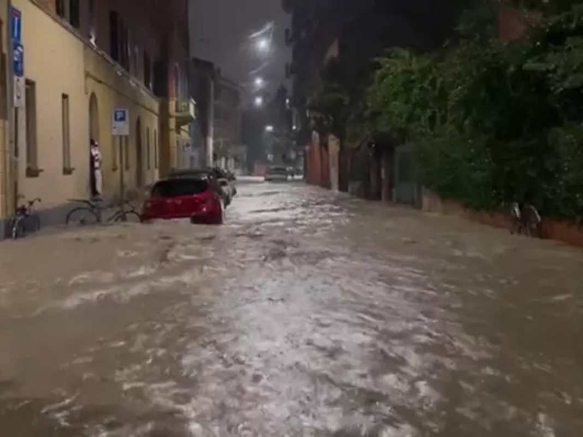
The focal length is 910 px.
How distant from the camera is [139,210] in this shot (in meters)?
21.9

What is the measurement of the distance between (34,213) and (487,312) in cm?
1135

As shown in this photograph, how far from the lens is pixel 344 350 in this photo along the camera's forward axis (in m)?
7.33

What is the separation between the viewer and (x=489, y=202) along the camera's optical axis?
19.6m

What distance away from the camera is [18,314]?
918 centimetres

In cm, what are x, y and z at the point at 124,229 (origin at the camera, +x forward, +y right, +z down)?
(1952, -358, 24)

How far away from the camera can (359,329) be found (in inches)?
324

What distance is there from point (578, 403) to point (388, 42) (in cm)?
3639

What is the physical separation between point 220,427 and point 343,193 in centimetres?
4161

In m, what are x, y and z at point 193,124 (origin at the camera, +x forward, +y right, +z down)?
(68.61, -7.38, -7.12)

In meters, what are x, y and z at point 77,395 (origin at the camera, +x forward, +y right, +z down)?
(6.03, -1.42, 1.18)

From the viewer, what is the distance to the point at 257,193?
4586cm

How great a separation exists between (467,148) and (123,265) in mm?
9052

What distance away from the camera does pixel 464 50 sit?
17.1 metres

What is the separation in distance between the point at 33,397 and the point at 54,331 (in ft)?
7.64

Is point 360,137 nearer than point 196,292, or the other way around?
point 196,292

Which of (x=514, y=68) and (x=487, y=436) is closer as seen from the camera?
(x=487, y=436)

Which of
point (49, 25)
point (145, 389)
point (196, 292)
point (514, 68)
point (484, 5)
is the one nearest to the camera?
point (145, 389)

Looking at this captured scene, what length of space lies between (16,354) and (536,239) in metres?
11.5

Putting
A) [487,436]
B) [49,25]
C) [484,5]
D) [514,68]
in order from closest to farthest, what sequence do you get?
[487,436] → [514,68] → [49,25] → [484,5]

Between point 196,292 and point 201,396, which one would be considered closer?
point 201,396

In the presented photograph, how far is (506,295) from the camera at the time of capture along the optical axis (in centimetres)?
1023

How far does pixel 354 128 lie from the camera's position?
3586 centimetres
